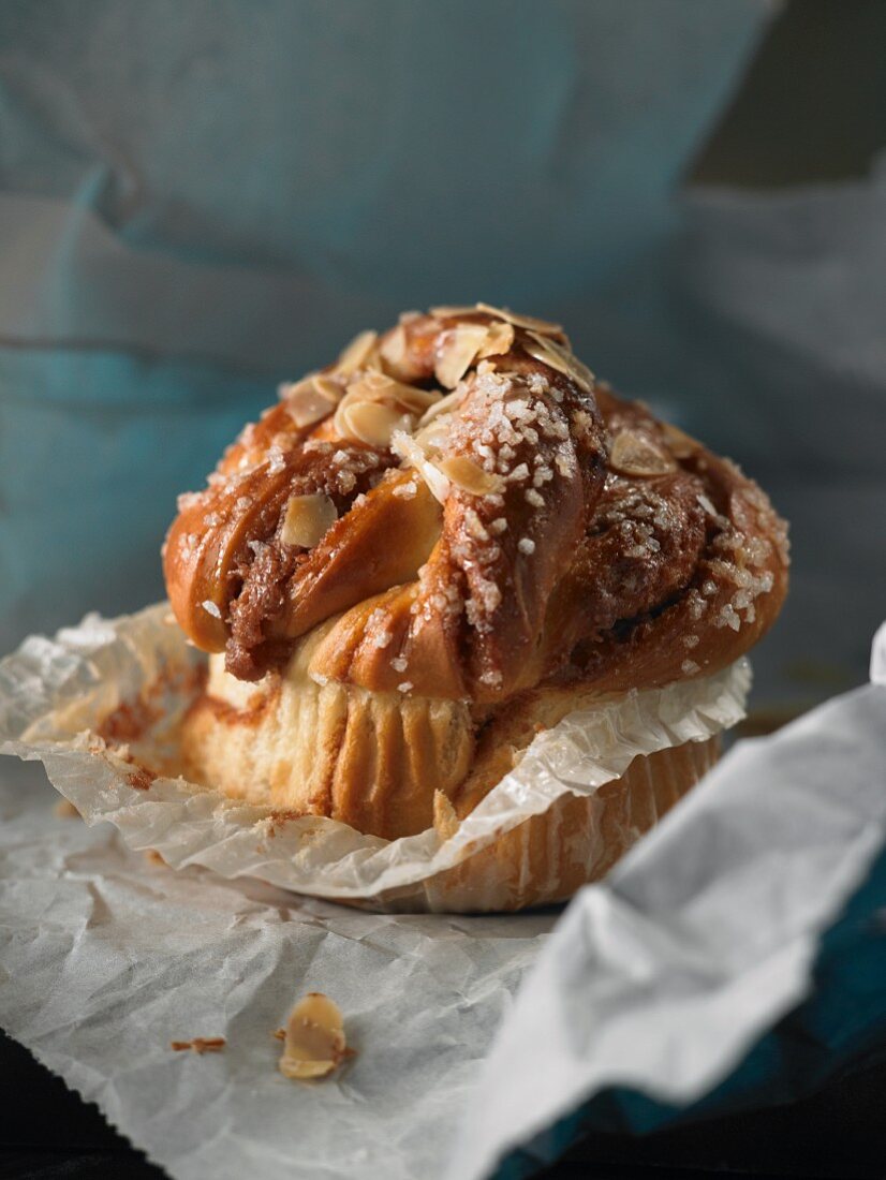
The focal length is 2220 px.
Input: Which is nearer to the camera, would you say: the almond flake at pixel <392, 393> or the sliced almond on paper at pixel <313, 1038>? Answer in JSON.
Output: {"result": "sliced almond on paper"}
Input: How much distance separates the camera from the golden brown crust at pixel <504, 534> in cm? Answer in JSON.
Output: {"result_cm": 33.0}
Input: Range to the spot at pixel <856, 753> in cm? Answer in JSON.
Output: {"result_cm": 27.4}
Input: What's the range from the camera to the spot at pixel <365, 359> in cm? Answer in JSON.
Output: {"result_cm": 37.9}
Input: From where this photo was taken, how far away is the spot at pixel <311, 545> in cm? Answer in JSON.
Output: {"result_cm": 34.6}
